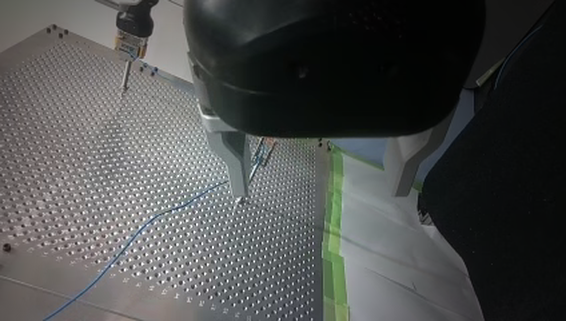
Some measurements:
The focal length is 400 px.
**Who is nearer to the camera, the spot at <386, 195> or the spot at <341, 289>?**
The spot at <341, 289> is closer to the camera.

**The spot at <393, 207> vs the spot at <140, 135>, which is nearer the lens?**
The spot at <140, 135> sits closer.

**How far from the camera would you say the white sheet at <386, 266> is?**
90.3 centimetres from the camera.

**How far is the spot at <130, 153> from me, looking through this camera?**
Its depth is about 82.4 centimetres.

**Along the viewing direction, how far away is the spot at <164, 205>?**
Maybe 75.8 centimetres.

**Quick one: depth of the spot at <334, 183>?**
105.4 centimetres.

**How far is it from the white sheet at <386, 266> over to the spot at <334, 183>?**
Just about 25.5 centimetres.

